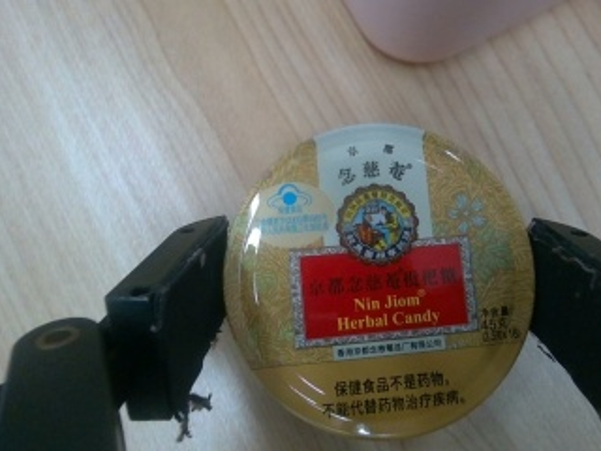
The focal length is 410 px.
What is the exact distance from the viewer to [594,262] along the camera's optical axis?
69 millimetres

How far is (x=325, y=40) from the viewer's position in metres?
0.120

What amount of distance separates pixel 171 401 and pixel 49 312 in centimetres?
6.5

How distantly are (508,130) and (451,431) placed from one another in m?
0.087

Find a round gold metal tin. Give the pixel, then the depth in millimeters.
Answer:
(378,282), 79 millimeters

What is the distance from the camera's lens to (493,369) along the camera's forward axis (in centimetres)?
7.7

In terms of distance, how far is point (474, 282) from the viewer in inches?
3.08

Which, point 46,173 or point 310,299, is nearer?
point 310,299

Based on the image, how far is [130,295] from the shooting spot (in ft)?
0.217

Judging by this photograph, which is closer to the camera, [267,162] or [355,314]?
[355,314]

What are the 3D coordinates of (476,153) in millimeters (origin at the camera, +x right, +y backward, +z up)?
(51, -115, 21)

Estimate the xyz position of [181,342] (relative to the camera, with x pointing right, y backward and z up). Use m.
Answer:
(-0.020, -0.073, -0.020)

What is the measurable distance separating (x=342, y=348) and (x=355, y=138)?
0.136 feet

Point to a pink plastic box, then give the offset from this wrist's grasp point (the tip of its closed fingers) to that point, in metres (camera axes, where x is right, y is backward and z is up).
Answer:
[444,25], offset (0.020, 0.006, 0.060)

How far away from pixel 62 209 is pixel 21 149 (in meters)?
0.021

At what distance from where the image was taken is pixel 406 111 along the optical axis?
117mm

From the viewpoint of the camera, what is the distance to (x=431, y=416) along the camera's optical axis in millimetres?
77

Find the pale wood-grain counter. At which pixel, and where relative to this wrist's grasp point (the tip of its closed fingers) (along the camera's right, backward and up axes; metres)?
(77, 123), offset (-0.081, -0.009, 0.035)

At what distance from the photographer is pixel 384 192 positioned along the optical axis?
0.080m
